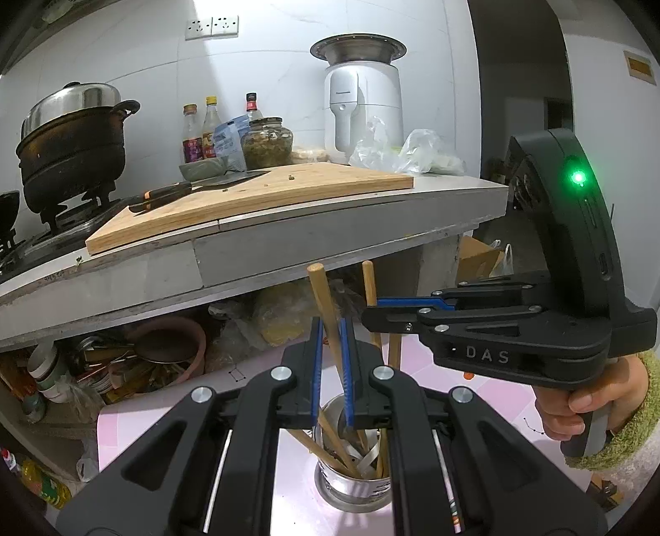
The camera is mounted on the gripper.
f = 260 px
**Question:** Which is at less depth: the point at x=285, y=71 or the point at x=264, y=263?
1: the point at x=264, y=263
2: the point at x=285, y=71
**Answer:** 1

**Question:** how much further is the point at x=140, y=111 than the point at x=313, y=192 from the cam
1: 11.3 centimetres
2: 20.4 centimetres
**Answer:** 2

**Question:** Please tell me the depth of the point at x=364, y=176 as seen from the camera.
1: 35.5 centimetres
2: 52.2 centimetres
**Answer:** 1

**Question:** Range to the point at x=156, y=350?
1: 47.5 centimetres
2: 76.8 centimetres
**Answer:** 1

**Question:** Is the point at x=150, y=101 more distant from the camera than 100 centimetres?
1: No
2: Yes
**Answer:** 1

